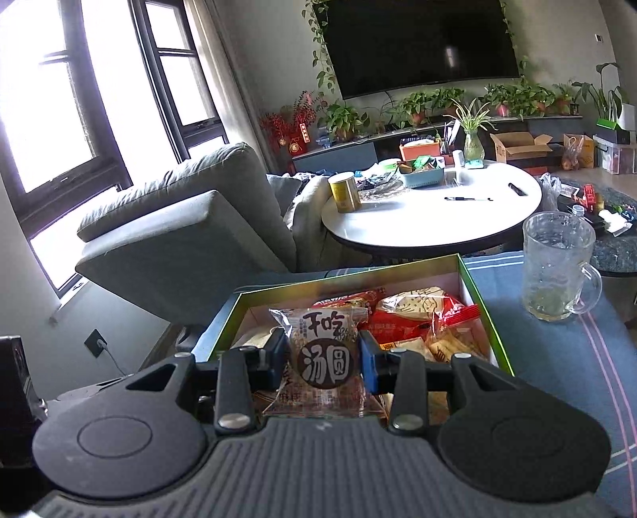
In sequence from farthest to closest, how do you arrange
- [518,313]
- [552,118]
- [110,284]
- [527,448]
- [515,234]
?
[552,118]
[110,284]
[515,234]
[518,313]
[527,448]

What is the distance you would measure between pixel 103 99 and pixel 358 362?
178.7 cm

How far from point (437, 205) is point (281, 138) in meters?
1.786

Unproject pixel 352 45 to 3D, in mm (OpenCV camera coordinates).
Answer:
(254, -1735, 1862)

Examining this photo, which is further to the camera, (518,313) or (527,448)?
(518,313)

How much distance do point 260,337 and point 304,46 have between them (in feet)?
8.099

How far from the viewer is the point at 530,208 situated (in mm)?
632

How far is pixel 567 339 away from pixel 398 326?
19.4 centimetres

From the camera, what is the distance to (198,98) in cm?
189.6

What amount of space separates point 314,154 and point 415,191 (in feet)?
4.921

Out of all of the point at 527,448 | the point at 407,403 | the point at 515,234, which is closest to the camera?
the point at 527,448

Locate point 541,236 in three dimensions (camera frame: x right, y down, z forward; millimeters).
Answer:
(233, -31, 249)

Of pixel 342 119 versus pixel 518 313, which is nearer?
pixel 518 313

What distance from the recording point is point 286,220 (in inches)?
33.65

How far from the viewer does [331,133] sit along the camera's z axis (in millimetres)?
2185

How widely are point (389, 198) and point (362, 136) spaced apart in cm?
149.3

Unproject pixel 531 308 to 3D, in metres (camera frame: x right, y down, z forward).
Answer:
(0.235, 0.049, 0.267)

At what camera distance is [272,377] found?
96mm

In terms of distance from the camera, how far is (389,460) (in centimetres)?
4.5

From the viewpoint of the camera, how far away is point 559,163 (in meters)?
1.666

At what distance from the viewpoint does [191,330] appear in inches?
39.31

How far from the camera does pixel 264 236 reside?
67.4cm

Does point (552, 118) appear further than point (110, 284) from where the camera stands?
Yes
